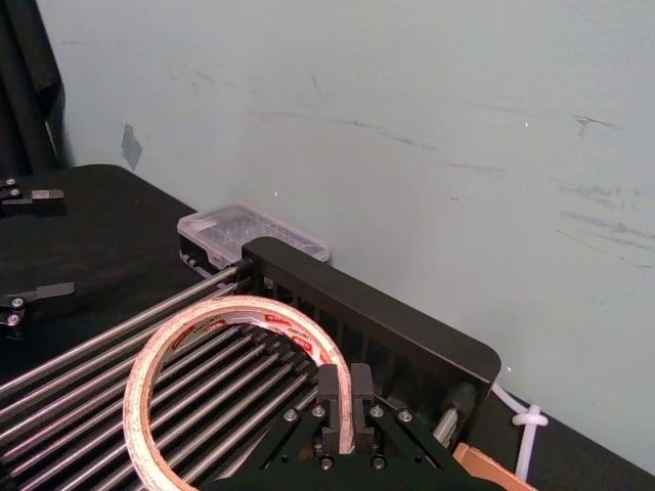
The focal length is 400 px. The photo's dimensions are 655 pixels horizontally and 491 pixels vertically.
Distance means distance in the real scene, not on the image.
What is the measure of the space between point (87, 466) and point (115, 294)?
0.199m

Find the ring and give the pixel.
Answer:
[236,308]

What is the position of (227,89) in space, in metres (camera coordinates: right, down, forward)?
(-0.116, -0.184, 0.456)

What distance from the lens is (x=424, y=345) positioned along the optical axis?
0.834 ft

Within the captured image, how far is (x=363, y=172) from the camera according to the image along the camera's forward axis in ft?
1.209

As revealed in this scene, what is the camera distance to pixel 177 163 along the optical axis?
0.583 m

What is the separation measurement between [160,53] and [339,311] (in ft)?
1.446

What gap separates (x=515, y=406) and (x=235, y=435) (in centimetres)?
21.3

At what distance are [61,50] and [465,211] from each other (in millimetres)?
776

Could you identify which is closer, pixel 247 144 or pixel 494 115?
pixel 494 115

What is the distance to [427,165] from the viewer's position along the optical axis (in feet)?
1.064

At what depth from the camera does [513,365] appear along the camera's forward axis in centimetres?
33.5

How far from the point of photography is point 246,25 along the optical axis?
40.3 centimetres

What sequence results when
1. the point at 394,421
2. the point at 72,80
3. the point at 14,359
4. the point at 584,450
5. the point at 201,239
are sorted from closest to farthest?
the point at 394,421 → the point at 584,450 → the point at 14,359 → the point at 201,239 → the point at 72,80

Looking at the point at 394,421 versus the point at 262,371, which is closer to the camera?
the point at 394,421

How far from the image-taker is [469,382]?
0.780 feet

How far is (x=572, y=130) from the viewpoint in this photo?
250mm

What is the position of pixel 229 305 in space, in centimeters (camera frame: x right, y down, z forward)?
(-4.8, 2.6, 19.1)
